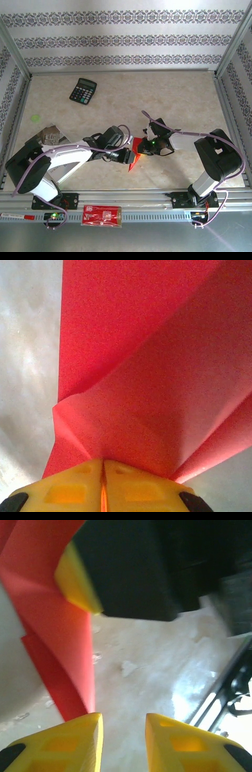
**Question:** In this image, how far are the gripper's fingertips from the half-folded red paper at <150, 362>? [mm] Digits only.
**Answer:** 54

